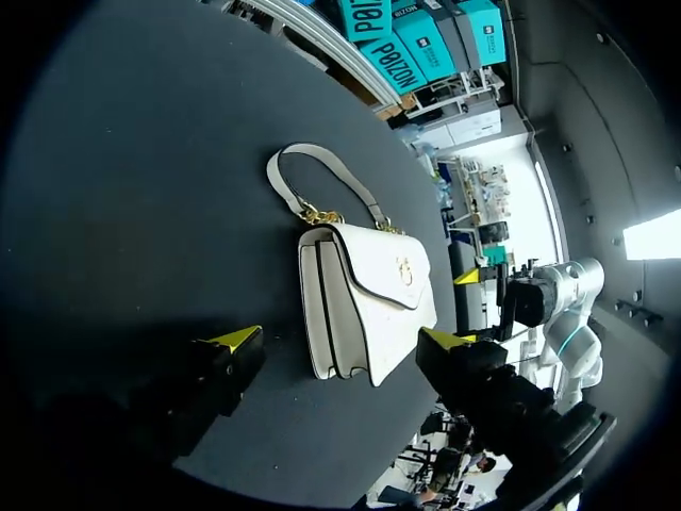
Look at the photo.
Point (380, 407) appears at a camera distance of 26 centimeters.
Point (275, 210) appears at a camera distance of 19 centimeters.
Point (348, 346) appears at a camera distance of 17 centimeters.
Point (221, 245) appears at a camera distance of 14 centimeters.
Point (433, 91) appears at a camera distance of 259 centimeters.
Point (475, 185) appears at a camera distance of 431 centimeters.
